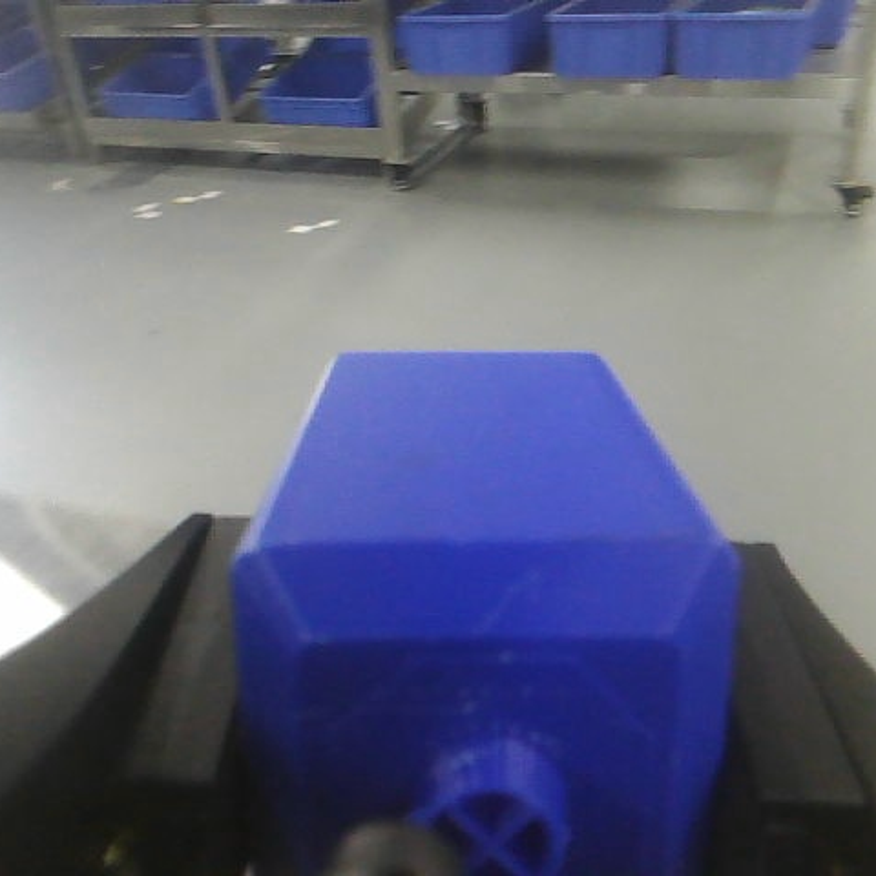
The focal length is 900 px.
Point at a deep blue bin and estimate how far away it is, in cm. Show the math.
Pixel: (725, 37)
Edge pixels: (674, 40), (813, 40)
Apparent span = 813 - 674 = 139 px
Physical span ≈ 34.8 cm
Depth = focal length * physical span / apparent span = 900 * 34.8 / 139 = 225.3 cm
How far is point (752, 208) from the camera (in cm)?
263.9
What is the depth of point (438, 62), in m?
2.774
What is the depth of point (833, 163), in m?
2.854
